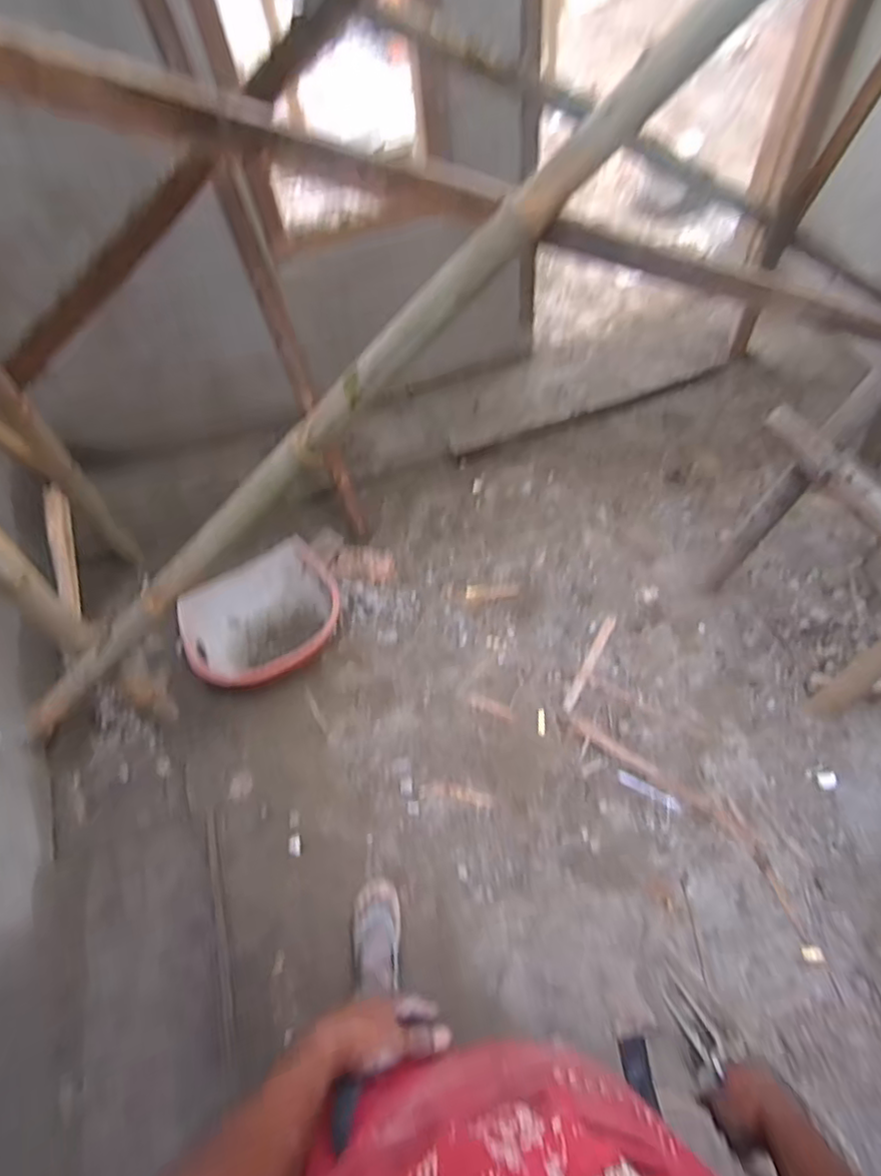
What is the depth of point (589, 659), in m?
1.649
